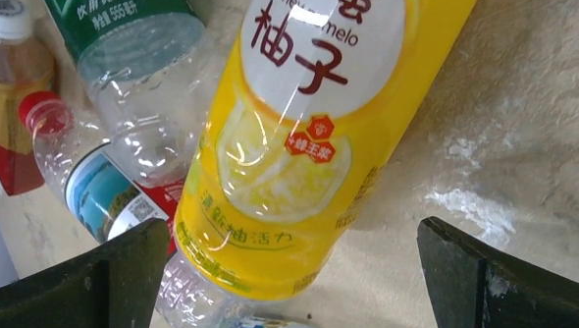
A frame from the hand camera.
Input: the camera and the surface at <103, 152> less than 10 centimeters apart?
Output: No.
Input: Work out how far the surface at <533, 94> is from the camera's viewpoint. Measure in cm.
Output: Around 13.4 centimeters.
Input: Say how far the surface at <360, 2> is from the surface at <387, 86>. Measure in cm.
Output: Around 2.3 centimeters.
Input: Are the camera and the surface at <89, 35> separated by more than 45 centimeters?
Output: No.
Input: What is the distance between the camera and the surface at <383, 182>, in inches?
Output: Around 7.2 inches.
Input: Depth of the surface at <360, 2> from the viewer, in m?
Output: Around 0.101 meters.
